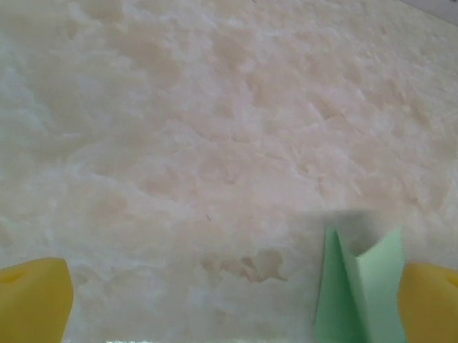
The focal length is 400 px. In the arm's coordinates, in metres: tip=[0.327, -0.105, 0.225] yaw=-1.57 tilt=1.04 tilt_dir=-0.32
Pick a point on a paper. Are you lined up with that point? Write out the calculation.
Paper: at (357, 327)
Going straight down, the gripper lands at: (78, 323)
Offset right in the picture ≈ 0.238 m
Offset up in the picture ≈ 0.005 m
Picture right, in the arm's axes = (cos(yaw), sin(yaw)) = (cos(-1.57), sin(-1.57)) = (0.001, -1.000)
Picture up, in the arm's axes = (-sin(yaw), cos(yaw)) = (1.000, 0.001)
Move = offset right · picture right + offset up · picture up = 0.238 · (0.001, -1.000) + 0.005 · (1.000, 0.001) = (0.005, -0.238) m
New position = tip + move = (0.327, -0.105) + (0.005, -0.238) = (0.332, -0.343) m
Distance to move = √(0.005² + (-0.238)²) = 0.238 m
Lined up (within 0.02 m)? 0.238 ≥ 0.02, so no
